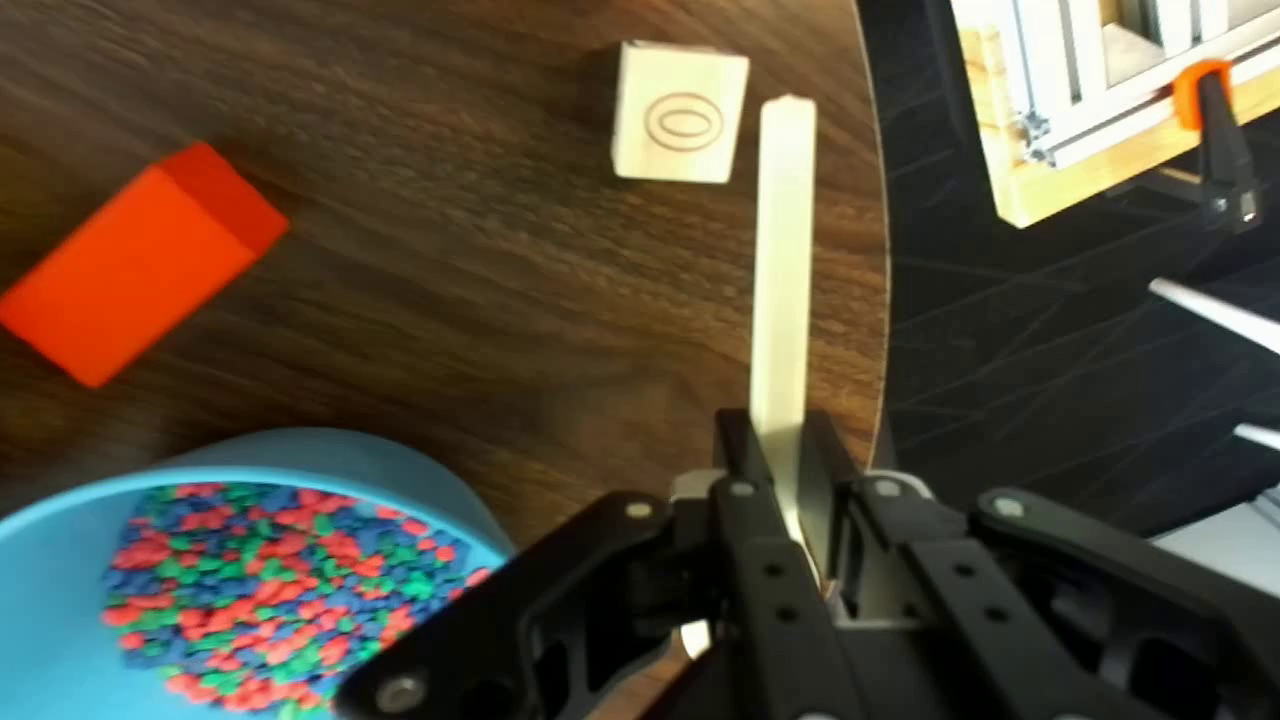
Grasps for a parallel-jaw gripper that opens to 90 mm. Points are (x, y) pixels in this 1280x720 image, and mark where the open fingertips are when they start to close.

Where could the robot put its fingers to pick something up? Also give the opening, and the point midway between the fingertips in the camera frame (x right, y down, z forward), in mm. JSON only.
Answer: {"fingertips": [[570, 94], [759, 114]], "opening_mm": 53, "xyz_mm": [6, -71, 200]}

